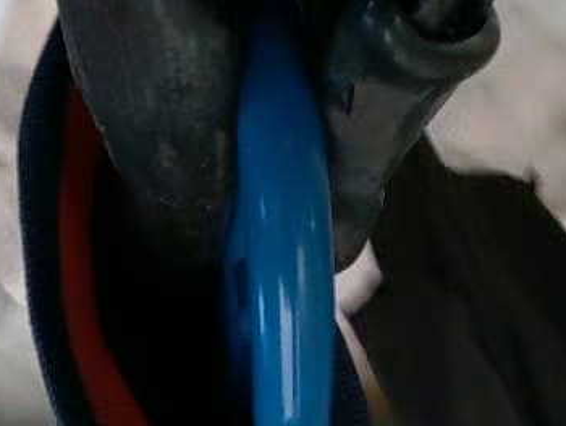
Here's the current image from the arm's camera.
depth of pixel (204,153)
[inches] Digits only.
2.6

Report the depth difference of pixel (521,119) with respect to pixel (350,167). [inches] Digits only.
37.7

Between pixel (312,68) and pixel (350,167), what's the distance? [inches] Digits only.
0.5

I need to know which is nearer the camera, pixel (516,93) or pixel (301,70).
pixel (301,70)

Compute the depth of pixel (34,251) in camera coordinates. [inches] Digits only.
3.3

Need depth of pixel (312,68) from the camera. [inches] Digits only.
2.5

